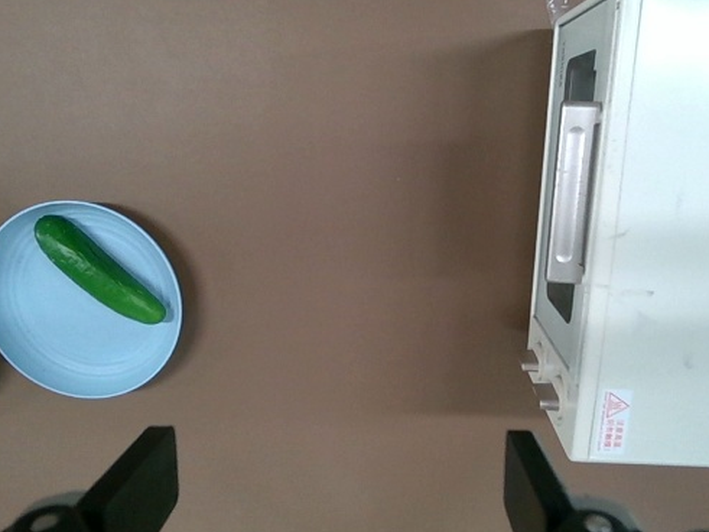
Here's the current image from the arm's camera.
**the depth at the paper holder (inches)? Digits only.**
paper holder not visible

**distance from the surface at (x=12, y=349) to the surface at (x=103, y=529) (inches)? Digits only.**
25.2

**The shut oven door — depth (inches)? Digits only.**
15.7

